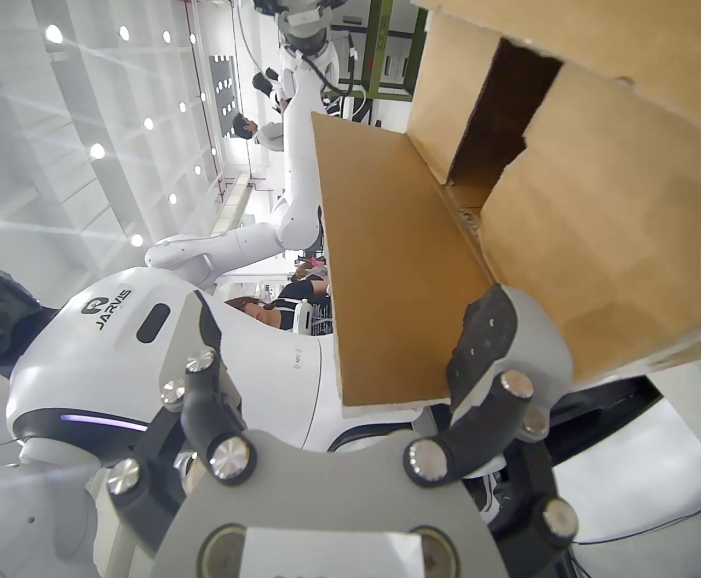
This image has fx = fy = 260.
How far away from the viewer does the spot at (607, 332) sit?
About 9.9 cm.
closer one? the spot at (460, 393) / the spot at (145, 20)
The spot at (460, 393).
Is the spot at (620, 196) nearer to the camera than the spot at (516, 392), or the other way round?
The spot at (516, 392).
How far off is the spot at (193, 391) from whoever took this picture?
About 7.4 cm.
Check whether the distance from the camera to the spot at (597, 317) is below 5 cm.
No.
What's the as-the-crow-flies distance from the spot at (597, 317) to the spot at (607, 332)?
About 0.7 cm.
